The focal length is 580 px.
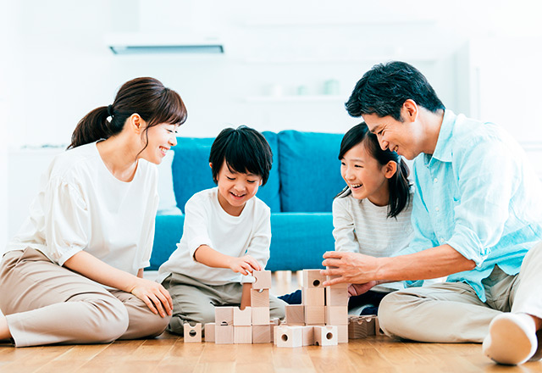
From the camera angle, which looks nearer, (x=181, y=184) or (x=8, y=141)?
(x=181, y=184)

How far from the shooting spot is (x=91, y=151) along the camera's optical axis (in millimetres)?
1941

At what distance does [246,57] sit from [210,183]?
2449 millimetres

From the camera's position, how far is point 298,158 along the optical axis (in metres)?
3.78

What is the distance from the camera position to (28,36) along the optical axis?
218 inches

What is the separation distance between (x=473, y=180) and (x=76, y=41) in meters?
4.87

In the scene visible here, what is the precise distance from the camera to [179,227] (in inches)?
115

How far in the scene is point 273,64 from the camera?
18.4 feet

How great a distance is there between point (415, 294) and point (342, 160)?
22.5 inches

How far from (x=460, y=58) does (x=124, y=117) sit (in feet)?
13.9

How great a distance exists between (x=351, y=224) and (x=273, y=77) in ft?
12.2

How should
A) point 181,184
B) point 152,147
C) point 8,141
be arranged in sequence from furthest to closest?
point 8,141
point 181,184
point 152,147

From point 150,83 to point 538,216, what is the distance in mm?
1294

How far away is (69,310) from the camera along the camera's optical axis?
1606 millimetres

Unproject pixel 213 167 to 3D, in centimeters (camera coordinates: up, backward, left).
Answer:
(7, -214, 21)

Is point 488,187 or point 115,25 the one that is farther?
point 115,25

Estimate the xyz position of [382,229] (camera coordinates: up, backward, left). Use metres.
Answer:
(-0.15, -2.06, -0.40)

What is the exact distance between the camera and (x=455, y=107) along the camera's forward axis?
5.60m

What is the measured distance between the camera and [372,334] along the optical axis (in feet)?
5.96

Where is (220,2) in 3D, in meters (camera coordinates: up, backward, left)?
(1.78, -5.57, 0.49)

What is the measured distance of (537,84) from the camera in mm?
5113

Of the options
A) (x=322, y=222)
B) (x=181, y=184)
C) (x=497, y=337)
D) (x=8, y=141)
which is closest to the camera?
(x=497, y=337)
